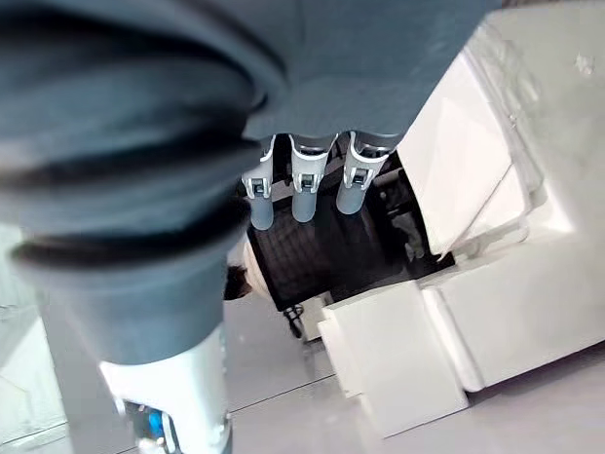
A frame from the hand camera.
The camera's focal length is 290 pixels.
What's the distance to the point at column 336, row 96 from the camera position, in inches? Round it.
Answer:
3 in
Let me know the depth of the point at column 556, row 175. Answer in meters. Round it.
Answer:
0.46 m
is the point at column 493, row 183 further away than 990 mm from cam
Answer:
no
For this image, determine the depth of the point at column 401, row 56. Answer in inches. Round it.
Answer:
3 in
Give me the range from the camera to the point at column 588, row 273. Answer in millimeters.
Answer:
432 mm
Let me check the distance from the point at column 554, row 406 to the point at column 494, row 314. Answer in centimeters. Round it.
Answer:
12 cm
